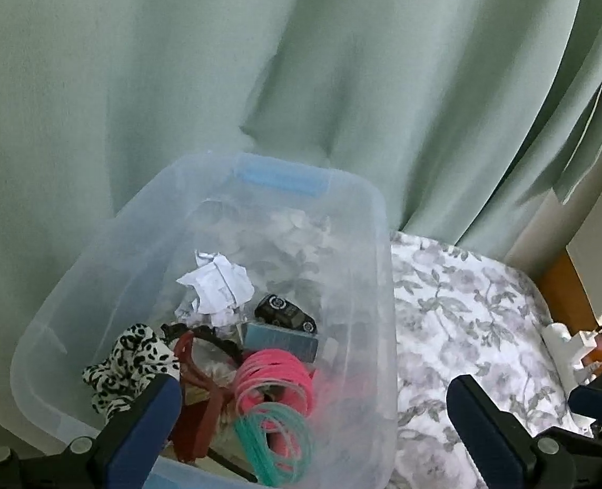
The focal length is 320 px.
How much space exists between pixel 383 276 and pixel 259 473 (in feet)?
0.513

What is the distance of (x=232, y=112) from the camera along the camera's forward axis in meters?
0.422

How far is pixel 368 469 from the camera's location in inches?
4.52

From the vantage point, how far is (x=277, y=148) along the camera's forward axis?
0.493m

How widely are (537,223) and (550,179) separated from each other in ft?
0.367

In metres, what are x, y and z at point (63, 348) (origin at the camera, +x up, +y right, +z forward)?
(-0.060, -0.151, 0.157)

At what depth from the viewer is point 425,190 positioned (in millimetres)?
483

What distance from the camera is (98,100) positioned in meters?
0.238

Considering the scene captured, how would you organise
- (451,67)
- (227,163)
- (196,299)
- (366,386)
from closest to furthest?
(366,386), (196,299), (227,163), (451,67)

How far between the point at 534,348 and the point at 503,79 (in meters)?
0.404

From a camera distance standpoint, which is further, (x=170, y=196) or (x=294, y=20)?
(x=294, y=20)

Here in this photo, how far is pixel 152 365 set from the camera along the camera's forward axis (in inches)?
6.41

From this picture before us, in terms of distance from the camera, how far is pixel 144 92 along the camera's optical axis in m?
0.332

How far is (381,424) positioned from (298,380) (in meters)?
0.111

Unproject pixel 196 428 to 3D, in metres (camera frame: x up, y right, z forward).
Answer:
(-0.095, -0.056, 0.145)

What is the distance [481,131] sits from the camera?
15.02 inches

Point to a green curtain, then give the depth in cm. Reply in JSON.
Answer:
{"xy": [156, 56], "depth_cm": 30.5}

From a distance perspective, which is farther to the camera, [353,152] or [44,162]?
[353,152]
